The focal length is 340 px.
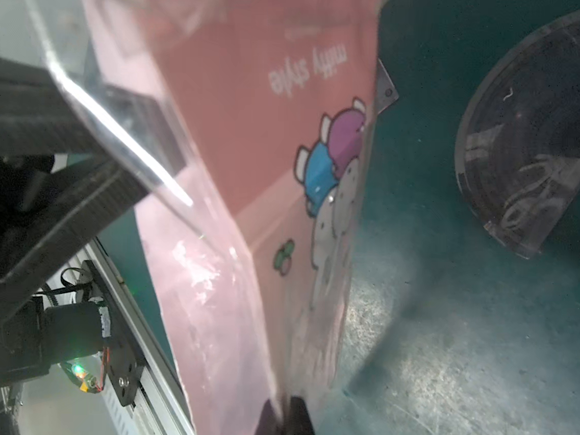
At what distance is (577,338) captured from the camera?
0.15 m

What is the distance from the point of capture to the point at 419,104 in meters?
0.19

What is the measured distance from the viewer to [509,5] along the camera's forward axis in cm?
16.9

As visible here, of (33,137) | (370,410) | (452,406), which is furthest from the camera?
(370,410)

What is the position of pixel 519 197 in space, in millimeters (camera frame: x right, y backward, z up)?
(103, -162, 8)

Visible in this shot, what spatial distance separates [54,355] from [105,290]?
0.10 metres

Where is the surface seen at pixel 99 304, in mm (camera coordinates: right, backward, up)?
(-243, -422, -104)

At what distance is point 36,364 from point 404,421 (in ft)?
1.16

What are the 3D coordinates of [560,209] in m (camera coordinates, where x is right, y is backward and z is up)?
(0.114, -0.152, 0.003)

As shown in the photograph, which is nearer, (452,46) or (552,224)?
(552,224)

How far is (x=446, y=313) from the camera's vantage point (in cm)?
17.8

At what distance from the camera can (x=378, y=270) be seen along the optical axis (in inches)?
7.96

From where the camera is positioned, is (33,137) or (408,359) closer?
(33,137)

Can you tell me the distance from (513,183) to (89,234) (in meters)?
0.17

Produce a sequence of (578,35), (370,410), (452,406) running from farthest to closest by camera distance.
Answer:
(370,410) > (452,406) > (578,35)

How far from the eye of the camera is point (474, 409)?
6.61 inches

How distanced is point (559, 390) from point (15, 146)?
0.677 ft

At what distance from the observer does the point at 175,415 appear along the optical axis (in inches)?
13.10

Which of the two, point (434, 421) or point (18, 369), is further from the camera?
point (18, 369)

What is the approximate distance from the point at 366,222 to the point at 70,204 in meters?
0.16

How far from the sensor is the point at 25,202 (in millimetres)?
89

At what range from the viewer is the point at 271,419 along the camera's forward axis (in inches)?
3.22

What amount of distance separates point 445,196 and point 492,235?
28mm
